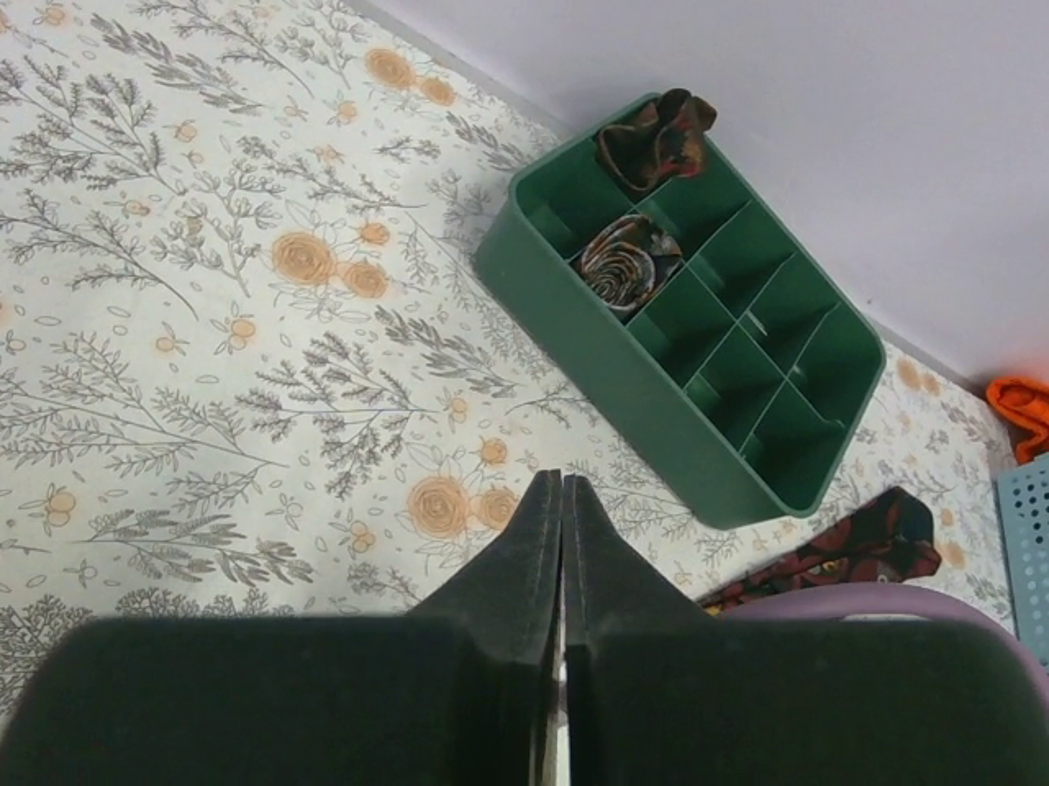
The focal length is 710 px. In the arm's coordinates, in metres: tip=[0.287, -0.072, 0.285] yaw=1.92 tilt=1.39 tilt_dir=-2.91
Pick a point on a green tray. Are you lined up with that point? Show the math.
Green tray: at (730, 380)
Going straight down, the gripper lands at: (299, 651)
Error right in the image ≈ 0.295 m
Error up in the image ≈ 0.229 m
Image right, in the arm's axes = (cos(yaw), sin(yaw)) = (cos(1.92), sin(1.92)) = (-0.342, 0.940)
Image up, in the arm's axes = (-sin(yaw), cos(yaw)) = (-0.940, -0.342)
Move = error right × image right + error up × image up = 0.295 × (-0.342, 0.940) + 0.229 × (-0.940, -0.342) = (-0.316, 0.199) m
Target = tip + move = (0.287, -0.072) + (-0.316, 0.199) = (-0.029, 0.127) m
Length of the move = √((-0.316)² + 0.199²) = 0.373 m
Lined up (within 0.02 m)? 0.373 ≥ 0.02, so no
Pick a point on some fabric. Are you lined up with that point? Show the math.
Fabric: at (648, 146)
Going straight down, the gripper lands at: (299, 651)
Error right in the image ≈ 0.173 m
Error up in the image ≈ 0.366 m
Image right, in the arm's axes = (cos(yaw), sin(yaw)) = (cos(1.92), sin(1.92)) = (-0.342, 0.940)
Image up, in the arm's axes = (-sin(yaw), cos(yaw)) = (-0.940, -0.342)
Move = error right × image right + error up × image up = 0.173 × (-0.342, 0.940) + 0.366 × (-0.940, -0.342) = (-0.403, 0.037) m
Target = tip + move = (0.287, -0.072) + (-0.403, 0.037) = (-0.116, -0.035) m
Length of the move = √((-0.403)² + 0.037²) = 0.405 m
Lined up (within 0.02 m)? 0.405 ≥ 0.02, so no
